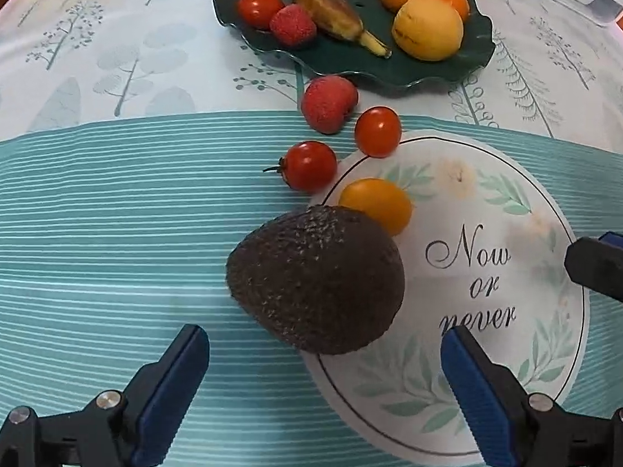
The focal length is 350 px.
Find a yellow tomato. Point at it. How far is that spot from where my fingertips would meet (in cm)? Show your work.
Where the fingertips would meet: pixel (320, 329), depth ≈ 13.1 cm
Yellow tomato: pixel (376, 205), depth ≈ 16.3 cm
Forward = object depth − fingertip depth = 16.3 − 13.1 = 3.2 cm
Right of the fingertips ≈ 2.7 cm
Down from the fingertips ≈ -5.1 cm
Total distance = √(forward² + right² + down²) = √(3.2² + 2.7² + (-5.1)²) = 6.6 cm
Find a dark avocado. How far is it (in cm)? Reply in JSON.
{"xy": [317, 279], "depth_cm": 11.9}
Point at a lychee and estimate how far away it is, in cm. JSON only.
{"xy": [328, 103], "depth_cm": 18.1}
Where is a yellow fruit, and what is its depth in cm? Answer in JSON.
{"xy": [427, 27], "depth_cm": 20.1}
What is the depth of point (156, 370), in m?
0.085
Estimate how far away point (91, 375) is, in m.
0.140
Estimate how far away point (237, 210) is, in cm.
18.1
